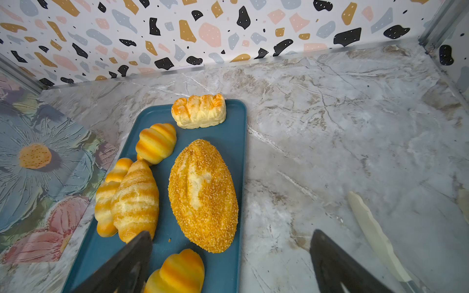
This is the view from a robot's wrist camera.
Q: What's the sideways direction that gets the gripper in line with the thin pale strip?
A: right
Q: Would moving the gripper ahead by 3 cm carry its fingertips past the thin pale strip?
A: no
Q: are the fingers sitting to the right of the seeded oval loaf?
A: yes
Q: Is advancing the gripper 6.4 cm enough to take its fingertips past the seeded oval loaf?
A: no
